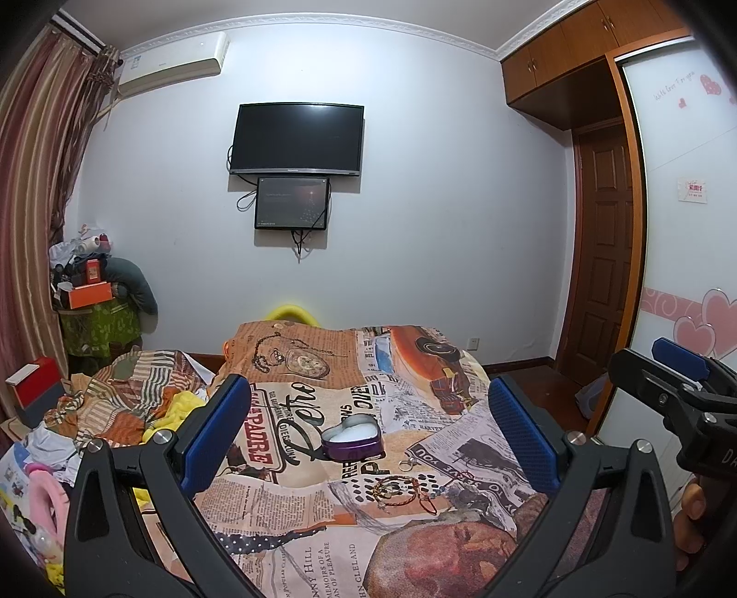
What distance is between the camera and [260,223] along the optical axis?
1401mm

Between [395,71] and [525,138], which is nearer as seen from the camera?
[395,71]

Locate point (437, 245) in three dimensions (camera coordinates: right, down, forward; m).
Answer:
(0.416, -0.311, 1.689)

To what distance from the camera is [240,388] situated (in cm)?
9.8

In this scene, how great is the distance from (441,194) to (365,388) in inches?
54.22

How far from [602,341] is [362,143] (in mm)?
2063

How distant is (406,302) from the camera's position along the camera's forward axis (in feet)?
5.669

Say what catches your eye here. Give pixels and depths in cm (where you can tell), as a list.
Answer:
- small metal clasp [407, 464]: 36.8 cm
- purple heart-shaped tin [353, 439]: 40.7 cm
- newspaper-print bedspread [323, 542]
- wardrobe door [681, 276]
- red box [32, 386]
- striped quilt [114, 405]

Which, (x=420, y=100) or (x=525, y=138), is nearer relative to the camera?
(x=420, y=100)

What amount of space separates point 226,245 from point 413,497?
1.551 m

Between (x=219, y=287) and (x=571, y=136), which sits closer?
(x=219, y=287)

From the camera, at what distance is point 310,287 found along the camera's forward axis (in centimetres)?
160.0

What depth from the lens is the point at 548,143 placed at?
1696mm

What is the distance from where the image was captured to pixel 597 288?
1.573 metres

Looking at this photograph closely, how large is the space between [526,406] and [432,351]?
0.849 meters

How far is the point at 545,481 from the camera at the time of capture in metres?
0.059

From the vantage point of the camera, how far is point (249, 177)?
1.402m

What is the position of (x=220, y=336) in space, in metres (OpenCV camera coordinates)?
(-0.909, 0.247, 1.548)
